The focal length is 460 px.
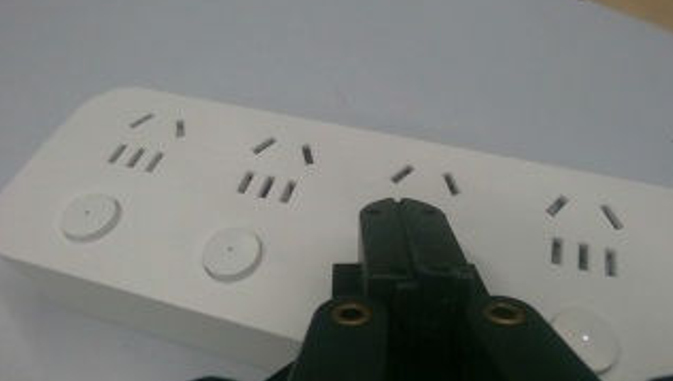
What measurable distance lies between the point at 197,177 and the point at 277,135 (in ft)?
0.089

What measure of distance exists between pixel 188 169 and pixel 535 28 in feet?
0.585

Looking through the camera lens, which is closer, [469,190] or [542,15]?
[469,190]

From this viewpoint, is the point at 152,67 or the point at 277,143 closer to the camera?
the point at 277,143

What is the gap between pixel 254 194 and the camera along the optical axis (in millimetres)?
128

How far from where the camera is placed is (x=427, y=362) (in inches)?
2.94

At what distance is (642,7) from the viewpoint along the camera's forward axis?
24.7 centimetres

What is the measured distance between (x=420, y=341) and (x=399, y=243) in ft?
0.057

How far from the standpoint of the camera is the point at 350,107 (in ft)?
0.640

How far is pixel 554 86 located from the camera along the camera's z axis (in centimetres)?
19.7

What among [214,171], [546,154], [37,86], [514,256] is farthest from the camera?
[37,86]

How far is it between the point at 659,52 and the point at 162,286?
22.7 centimetres

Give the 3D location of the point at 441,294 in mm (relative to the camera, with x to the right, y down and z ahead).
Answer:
(17, 17, 73)

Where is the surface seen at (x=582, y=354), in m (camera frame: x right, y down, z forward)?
(0.052, 0.035, 0.095)

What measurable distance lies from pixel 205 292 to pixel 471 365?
68 mm

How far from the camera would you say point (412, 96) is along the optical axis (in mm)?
198

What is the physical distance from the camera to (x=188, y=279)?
11.3 centimetres

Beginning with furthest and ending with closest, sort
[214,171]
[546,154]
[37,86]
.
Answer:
[37,86], [546,154], [214,171]

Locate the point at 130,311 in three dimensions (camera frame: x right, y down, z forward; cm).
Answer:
(-5.5, 3.2, 12.3)

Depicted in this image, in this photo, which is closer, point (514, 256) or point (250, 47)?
point (514, 256)

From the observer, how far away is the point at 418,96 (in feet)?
0.648

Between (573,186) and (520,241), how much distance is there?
2.5cm

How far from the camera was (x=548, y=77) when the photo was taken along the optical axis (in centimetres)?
20.1
